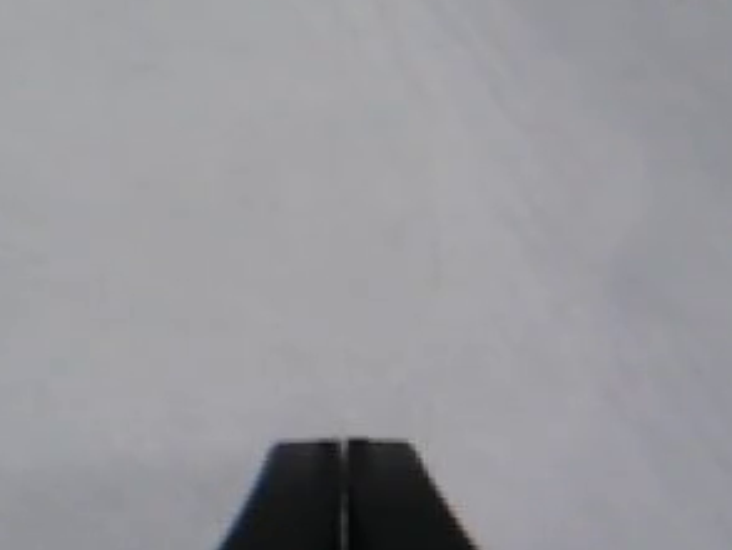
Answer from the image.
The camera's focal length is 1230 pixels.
Less than 40 cm from the camera: is that where the spot at (63, 80) is?
(1) No
(2) Yes
(2) Yes
how far apart the spot at (255, 414) and the spot at (31, 167)
(1) 4.4 cm
(2) 7.4 cm
(2) 7.4 cm
Need depth of the spot at (245, 31) from the camera.
(1) 16.9 cm
(2) 10.2 cm
(3) 27.9 cm
(3) 27.9 cm
Is it the case that the spot at (648, 210) lies farther from the camera than the spot at (255, 414)?
(1) No
(2) Yes
(2) Yes
Quick one: depth of the spot at (48, 235)?
(1) 12.3 cm
(2) 24.3 cm
(3) 47.7 cm
(2) 24.3 cm
